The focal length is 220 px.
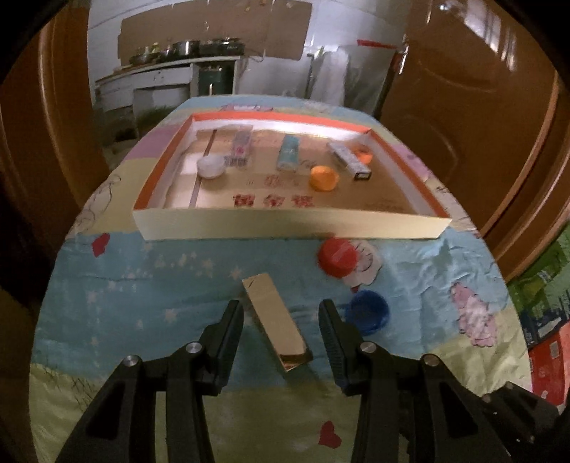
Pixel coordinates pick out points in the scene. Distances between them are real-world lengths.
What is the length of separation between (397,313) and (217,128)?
1.102ft

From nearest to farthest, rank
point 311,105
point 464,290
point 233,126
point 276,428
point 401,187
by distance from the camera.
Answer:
point 276,428
point 464,290
point 401,187
point 233,126
point 311,105

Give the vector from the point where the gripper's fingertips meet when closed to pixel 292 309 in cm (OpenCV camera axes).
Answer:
(0.7, 0.5, 0.9)

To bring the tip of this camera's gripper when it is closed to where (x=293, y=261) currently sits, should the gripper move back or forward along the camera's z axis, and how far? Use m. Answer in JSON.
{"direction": "forward", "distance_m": 0.034}

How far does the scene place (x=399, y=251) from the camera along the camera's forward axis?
0.185 m

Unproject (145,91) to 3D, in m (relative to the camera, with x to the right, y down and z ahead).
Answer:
(-1.133, -1.305, 1.191)

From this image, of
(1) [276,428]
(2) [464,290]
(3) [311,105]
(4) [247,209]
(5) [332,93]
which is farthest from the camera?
(5) [332,93]

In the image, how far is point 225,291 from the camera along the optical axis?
141 millimetres

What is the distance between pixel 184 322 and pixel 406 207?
0.854ft

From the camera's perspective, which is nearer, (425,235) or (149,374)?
(149,374)

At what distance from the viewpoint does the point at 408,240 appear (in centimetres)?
19.7

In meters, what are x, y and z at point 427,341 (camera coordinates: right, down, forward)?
(0.113, 0.072, 0.132)

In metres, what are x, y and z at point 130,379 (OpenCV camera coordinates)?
(-0.053, 0.046, 0.053)

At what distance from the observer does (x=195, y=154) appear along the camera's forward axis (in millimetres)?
242

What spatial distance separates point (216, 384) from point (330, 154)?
0.296 m

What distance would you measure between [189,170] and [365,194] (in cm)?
20.1

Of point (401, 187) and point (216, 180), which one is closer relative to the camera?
point (216, 180)

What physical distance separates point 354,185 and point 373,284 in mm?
132

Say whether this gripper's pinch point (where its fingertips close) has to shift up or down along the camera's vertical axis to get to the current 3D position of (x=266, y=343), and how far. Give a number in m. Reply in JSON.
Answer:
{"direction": "down", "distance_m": 0.022}

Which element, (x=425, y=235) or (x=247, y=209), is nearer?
(x=247, y=209)

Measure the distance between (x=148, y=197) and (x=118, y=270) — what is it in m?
0.066

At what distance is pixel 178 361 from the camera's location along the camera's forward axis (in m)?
0.066

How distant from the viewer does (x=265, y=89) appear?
5.294 ft

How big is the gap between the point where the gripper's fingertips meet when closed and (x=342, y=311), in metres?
0.045

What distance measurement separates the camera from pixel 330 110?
47.8 cm

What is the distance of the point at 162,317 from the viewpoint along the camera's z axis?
12.1 cm

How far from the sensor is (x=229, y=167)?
0.226 meters
